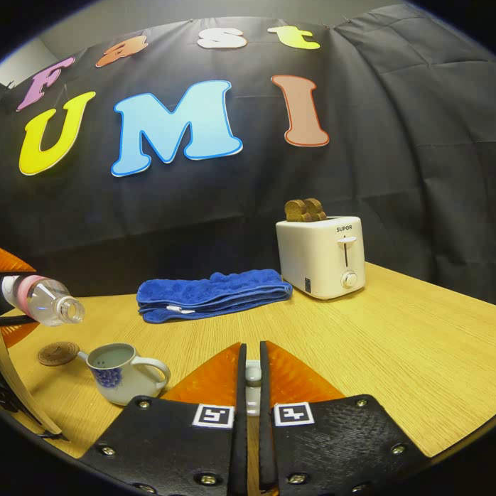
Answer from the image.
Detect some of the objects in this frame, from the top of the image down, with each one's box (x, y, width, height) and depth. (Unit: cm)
1. blue letter M: [111, 80, 131, 97]; 54.9 cm
2. white toaster: [276, 216, 89, 83]; 39.2 cm
3. blue towel: [136, 269, 157, 54]; 44.1 cm
4. white blue mug: [77, 343, 94, 63]; 15.7 cm

